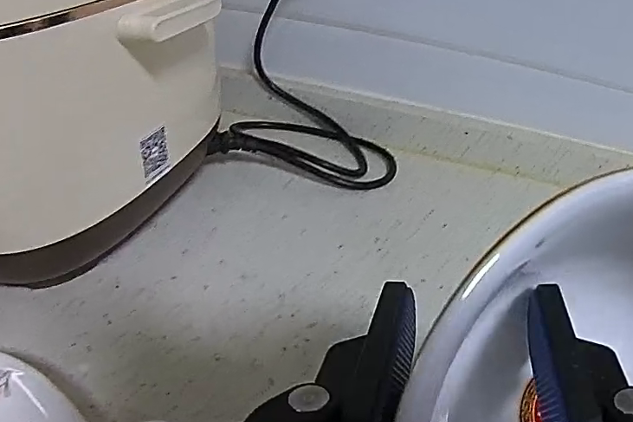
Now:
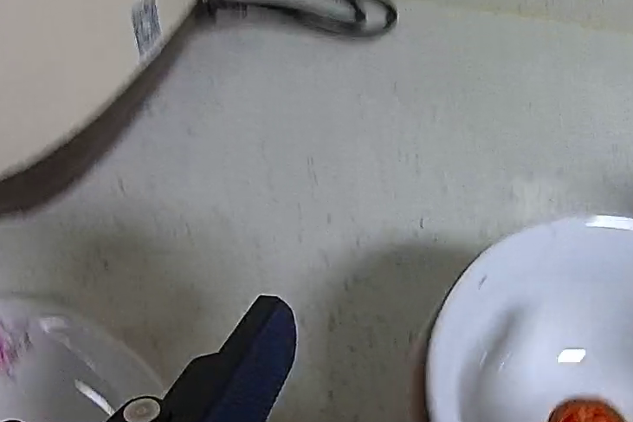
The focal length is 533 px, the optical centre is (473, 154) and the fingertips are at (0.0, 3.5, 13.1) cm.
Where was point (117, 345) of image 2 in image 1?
[74, 413]
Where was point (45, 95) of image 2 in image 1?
[57, 199]
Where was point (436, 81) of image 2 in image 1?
[420, 236]
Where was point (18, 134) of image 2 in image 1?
[32, 225]
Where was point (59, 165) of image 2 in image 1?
[65, 256]
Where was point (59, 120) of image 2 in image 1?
[69, 223]
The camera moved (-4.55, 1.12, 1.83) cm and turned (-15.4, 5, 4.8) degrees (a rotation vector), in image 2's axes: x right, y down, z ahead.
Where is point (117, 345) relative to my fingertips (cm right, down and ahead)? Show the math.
In image 1: (74, 413)
Lens distortion: too large to triangulate
Depth by eye ~ 13.9 cm
Right of the camera ~ -11.8 cm
Down from the camera ~ 6.3 cm
From the fingertips = (right, down, depth) - fingertips = (-11.8, 6.3, 13.9) - (0.0, 3.5, 13.1) = (-11.8, 2.8, 0.8) cm
Would closing now pinch that exact spot? no
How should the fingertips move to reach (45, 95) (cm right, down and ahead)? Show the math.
In image 1: (57, 199)
Lens distortion: too large to triangulate
Depth by eye ~ 16.9 cm
Right of the camera ~ -18.0 cm
Down from the camera ~ -2.5 cm
From the fingertips = (right, down, depth) - fingertips = (-18.0, -2.5, 16.9) - (0.0, 3.5, 13.1) = (-18.0, -6.0, 3.8) cm
Would closing now pinch that exact spot? no
